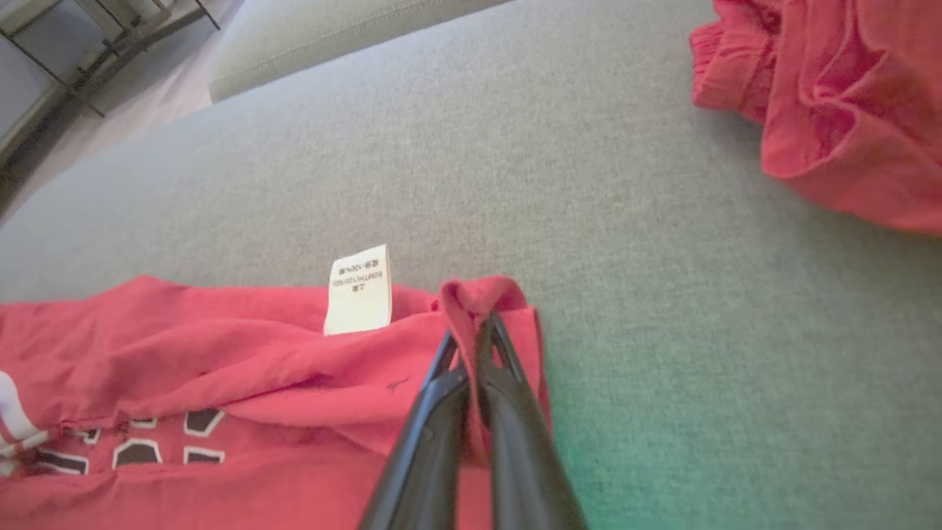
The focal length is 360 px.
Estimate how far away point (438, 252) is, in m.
0.172
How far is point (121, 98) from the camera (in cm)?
171.1
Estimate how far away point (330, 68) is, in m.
0.317
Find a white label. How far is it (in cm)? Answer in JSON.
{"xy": [358, 289], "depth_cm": 13.2}
